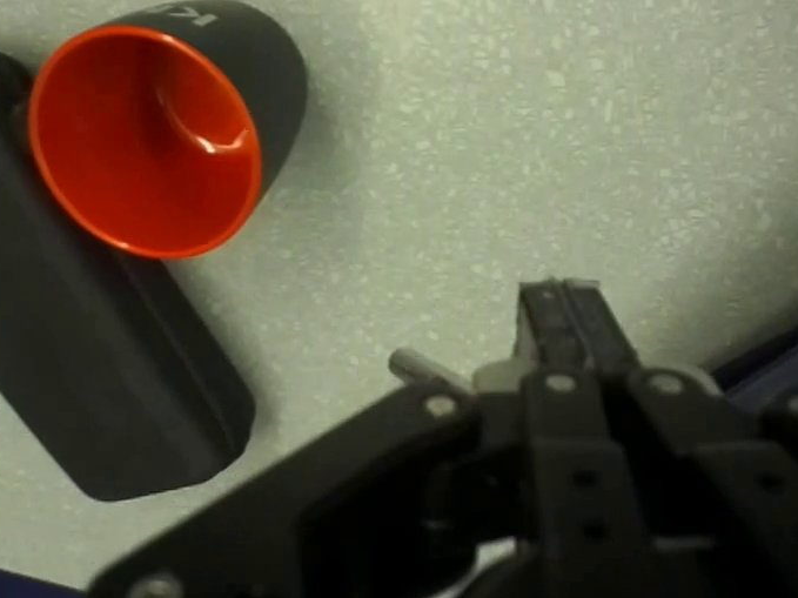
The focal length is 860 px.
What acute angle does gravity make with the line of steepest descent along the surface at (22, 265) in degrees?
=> 89 degrees
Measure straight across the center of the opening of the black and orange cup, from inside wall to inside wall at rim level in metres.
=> 0.084m
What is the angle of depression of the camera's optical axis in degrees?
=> 57 degrees
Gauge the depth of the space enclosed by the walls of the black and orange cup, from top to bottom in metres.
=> 0.078m
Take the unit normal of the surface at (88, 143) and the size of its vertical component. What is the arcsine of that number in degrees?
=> 6 degrees
